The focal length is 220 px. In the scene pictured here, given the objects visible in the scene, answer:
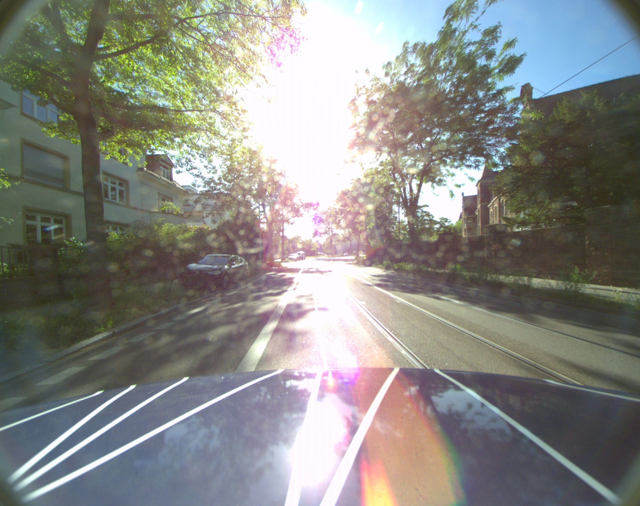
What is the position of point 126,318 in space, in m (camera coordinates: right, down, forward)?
(-4.62, 1.49, 5.34)

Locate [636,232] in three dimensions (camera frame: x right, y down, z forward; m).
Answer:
(10.02, -0.73, 7.13)

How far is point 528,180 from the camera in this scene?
42.5 ft

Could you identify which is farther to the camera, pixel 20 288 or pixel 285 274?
pixel 285 274

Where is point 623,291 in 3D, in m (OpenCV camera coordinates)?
(9.93, 1.19, 7.37)

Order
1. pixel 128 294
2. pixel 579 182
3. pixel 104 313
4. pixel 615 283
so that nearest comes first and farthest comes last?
pixel 104 313, pixel 128 294, pixel 615 283, pixel 579 182

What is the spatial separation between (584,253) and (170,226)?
25.4 meters

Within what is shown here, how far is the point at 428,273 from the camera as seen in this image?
1391 cm

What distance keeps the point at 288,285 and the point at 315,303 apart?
4.71 metres

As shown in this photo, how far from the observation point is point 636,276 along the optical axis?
7.17m

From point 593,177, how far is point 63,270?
74.7 feet

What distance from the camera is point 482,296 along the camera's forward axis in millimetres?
8282

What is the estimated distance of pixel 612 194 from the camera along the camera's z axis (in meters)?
11.2

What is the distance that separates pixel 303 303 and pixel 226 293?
4.57 meters

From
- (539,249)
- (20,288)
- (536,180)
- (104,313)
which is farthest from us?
(536,180)

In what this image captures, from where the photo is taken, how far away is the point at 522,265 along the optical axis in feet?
36.1

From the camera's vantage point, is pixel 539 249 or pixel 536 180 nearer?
pixel 539 249

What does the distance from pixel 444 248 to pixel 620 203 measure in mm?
8425

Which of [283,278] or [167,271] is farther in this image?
[283,278]

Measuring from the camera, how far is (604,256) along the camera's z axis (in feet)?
25.9

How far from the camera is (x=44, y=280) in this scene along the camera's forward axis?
695cm

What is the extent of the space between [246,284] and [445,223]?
78805mm

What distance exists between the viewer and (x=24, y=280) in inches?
255
